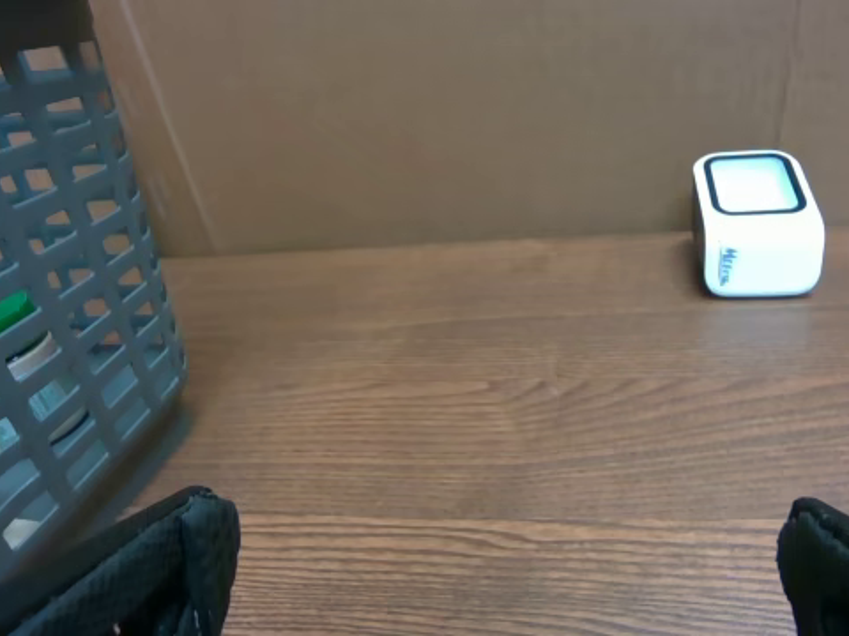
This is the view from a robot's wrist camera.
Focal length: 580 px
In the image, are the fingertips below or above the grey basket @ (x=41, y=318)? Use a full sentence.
The fingertips appear below the grey basket @ (x=41, y=318) in the image.

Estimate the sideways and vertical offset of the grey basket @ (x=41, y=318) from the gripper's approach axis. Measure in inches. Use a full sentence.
Aligning the claw with the grey basket @ (x=41, y=318) in the end effector's frame takes 8.4 in left and 1.7 in down.

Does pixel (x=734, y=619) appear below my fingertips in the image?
Yes.

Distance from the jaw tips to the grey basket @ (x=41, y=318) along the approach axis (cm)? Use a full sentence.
In the pointing direction, the distance still to close between the jaws and the grey basket @ (x=41, y=318) is 16.5 cm.

